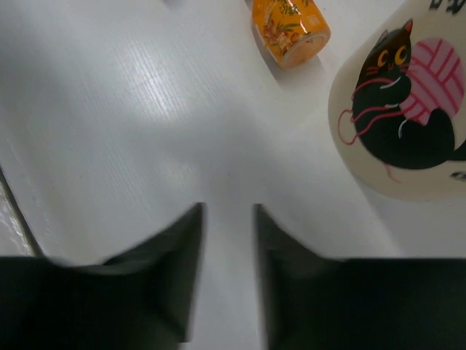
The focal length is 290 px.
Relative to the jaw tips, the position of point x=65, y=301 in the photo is lower.
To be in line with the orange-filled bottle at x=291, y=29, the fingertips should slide 5.7 centimeters to the right.
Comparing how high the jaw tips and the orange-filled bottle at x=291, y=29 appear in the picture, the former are lower.
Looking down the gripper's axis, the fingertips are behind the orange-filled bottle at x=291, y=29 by 21.5 centimeters.
